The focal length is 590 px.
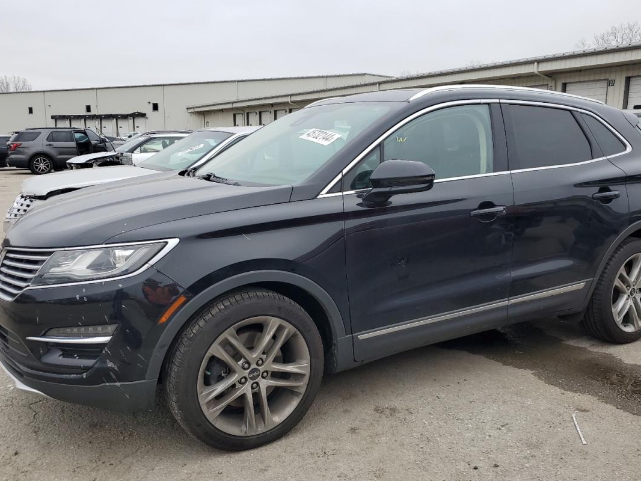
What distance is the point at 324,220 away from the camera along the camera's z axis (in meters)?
2.99

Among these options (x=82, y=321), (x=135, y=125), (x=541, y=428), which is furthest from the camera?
(x=135, y=125)

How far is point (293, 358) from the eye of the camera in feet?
9.78

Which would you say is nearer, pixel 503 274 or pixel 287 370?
pixel 287 370

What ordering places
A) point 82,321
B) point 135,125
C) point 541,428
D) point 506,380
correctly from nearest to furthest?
point 82,321, point 541,428, point 506,380, point 135,125

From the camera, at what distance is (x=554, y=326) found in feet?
15.8

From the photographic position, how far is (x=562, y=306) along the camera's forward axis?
390 cm

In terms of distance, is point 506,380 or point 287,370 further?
point 506,380

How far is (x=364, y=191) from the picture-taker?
3.12 metres

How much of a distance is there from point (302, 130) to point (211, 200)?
1075 millimetres

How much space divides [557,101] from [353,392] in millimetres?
2365

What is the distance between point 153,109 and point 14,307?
209 ft

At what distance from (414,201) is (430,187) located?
0.44ft

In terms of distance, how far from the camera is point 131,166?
7.90 meters

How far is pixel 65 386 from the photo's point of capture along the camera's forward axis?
262 cm

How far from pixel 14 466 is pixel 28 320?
75cm

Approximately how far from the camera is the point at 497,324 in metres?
3.68

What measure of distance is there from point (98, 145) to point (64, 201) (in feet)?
67.7

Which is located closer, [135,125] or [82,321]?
[82,321]

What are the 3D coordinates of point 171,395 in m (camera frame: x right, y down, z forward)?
(-0.68, 0.71, 2.69)

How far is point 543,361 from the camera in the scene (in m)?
4.00

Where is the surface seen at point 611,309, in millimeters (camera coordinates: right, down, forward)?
(2048, 484, 4116)

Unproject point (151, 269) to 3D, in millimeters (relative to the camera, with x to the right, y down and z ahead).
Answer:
(-736, 125, 2595)
